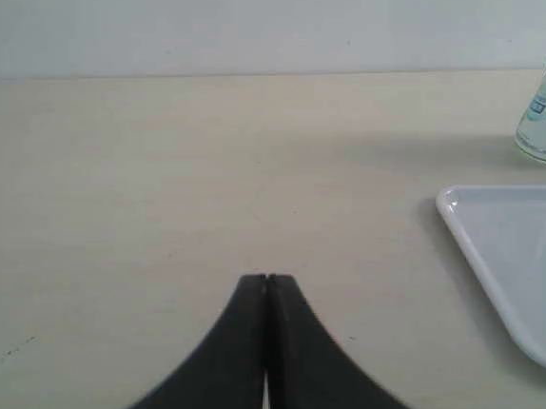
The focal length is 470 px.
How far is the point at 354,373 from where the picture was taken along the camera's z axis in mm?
77

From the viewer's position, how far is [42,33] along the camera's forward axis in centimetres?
61.7

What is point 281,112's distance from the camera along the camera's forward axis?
1.944 ft

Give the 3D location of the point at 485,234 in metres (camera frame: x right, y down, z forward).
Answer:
(0.184, 0.026, 0.413)

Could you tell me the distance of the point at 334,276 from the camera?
36.8cm

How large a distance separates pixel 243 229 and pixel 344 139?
0.649ft

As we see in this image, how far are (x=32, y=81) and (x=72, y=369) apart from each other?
1.606ft

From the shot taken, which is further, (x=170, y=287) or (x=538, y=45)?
(x=538, y=45)

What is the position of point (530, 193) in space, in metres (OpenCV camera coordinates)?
(0.247, -0.011, 0.457)

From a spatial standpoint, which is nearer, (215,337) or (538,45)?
(215,337)

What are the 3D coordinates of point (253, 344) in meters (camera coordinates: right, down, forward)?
(-0.003, 0.025, 0.085)

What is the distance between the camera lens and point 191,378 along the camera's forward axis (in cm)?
7.3

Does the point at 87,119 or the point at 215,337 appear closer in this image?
the point at 215,337

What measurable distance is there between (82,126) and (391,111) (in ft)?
1.25

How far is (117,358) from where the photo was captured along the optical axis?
306mm

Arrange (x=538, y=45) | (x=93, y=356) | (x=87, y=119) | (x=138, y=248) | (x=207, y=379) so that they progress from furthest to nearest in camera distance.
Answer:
(x=538, y=45) > (x=87, y=119) > (x=138, y=248) > (x=93, y=356) > (x=207, y=379)

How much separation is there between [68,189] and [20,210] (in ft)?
0.15

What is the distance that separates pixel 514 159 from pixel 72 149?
1.571 ft

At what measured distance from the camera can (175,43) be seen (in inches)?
25.43

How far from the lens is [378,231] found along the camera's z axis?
0.41 metres

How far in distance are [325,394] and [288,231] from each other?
0.34 m

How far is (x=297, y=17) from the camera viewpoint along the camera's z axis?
645 millimetres

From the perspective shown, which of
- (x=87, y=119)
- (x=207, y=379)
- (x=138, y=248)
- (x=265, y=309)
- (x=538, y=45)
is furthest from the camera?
(x=538, y=45)
